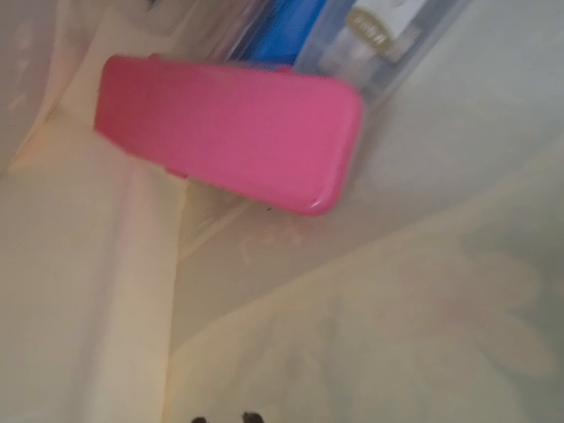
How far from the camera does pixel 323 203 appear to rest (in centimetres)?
16.1

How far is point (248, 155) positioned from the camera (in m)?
0.17

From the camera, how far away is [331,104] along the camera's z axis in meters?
0.15

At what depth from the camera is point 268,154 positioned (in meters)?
0.17

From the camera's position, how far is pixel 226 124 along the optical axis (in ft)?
0.57

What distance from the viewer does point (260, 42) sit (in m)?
0.18

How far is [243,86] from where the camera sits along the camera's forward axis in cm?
17.1

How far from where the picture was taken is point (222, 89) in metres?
0.17

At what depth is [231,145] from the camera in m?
0.17
